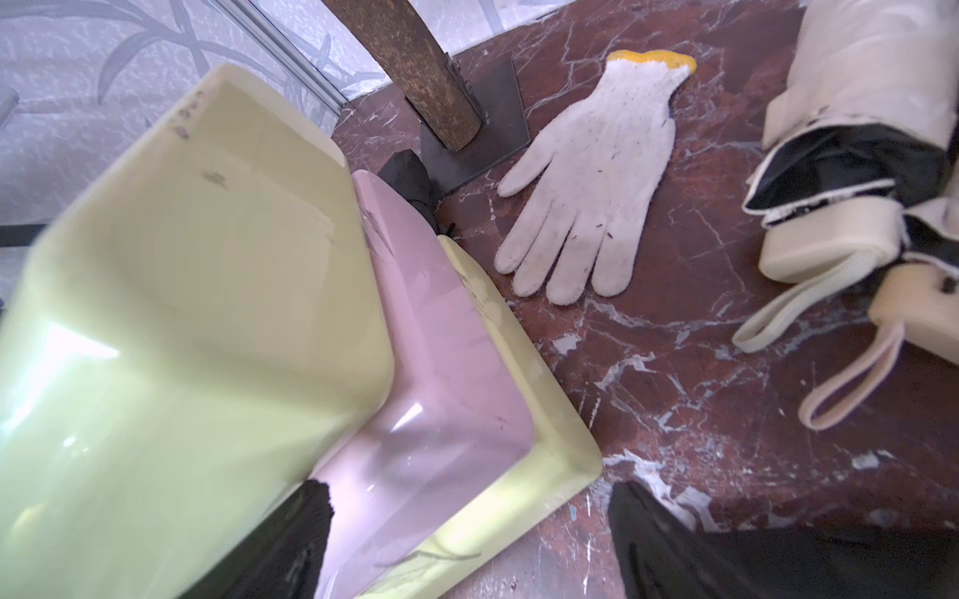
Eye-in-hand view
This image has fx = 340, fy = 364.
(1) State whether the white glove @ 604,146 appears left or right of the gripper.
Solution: Right.
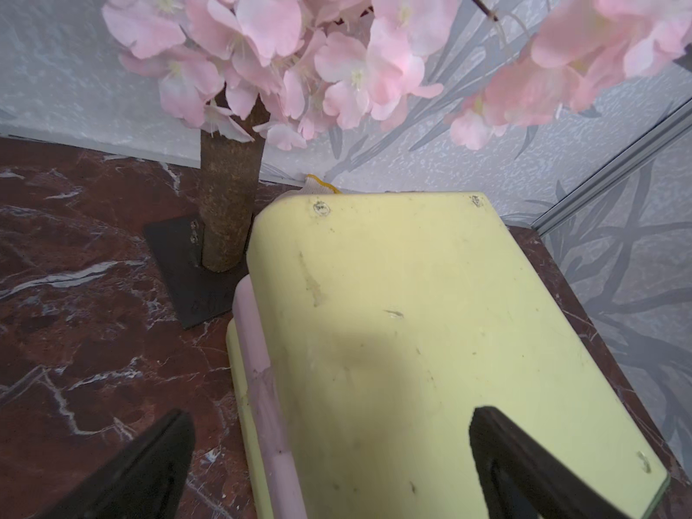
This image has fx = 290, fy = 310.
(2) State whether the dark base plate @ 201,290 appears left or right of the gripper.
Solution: Left.
